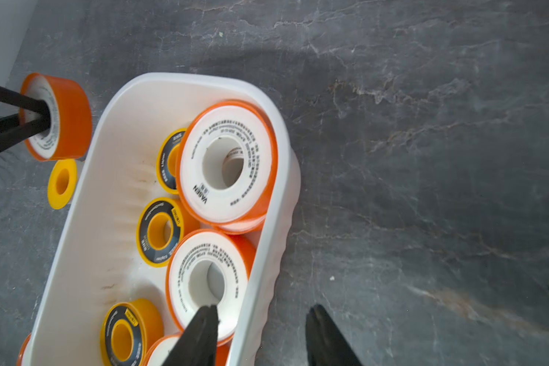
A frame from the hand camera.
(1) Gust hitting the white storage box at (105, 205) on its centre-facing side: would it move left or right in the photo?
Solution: left
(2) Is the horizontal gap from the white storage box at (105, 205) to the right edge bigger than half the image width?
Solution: yes
